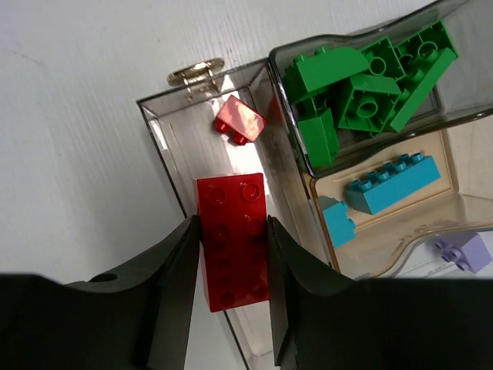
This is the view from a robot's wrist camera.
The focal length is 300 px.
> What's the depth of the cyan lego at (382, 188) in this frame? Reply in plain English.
The depth of the cyan lego at (382, 188) is 22.7 cm.
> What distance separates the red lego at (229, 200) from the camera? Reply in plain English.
The camera sees the red lego at (229, 200) at a depth of 13.9 cm.
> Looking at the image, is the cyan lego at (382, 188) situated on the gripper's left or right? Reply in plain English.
For alignment with the cyan lego at (382, 188), the direction of travel is right.
